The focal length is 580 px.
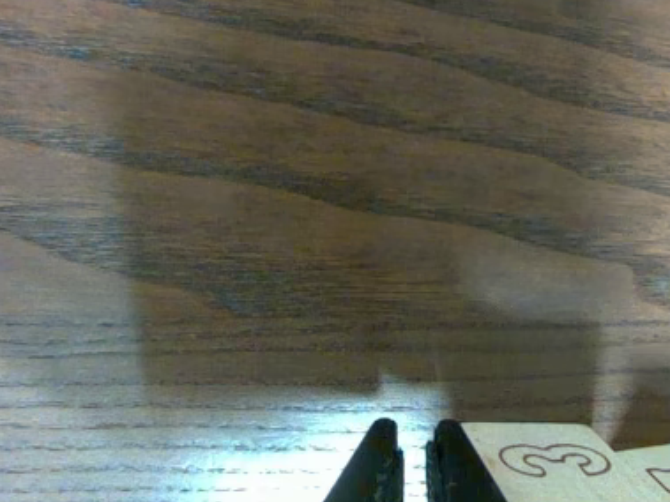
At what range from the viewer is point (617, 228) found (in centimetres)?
10.4

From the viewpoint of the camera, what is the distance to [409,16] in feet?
0.311

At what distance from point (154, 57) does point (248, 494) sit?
0.256ft

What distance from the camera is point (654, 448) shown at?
0.111m

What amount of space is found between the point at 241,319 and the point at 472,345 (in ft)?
0.140

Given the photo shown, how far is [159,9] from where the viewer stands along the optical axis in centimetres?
9.3

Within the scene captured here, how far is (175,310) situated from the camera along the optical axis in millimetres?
102

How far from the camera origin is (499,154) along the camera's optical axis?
0.100 metres

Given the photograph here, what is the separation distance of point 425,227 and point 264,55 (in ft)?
0.129

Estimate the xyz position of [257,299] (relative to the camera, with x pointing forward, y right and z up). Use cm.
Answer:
(10.2, -1.3, -0.8)

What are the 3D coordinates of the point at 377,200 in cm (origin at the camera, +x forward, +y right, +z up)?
(10.0, 0.8, 0.9)

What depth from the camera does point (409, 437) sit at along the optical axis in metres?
0.109

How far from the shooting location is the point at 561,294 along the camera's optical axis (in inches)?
4.15

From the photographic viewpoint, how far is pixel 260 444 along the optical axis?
0.353 ft

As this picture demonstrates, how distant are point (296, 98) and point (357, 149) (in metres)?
0.013

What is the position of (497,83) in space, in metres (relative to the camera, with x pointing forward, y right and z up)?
(0.097, 0.028, 0.029)

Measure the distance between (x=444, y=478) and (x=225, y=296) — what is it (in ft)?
0.157

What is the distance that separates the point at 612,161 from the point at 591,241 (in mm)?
15
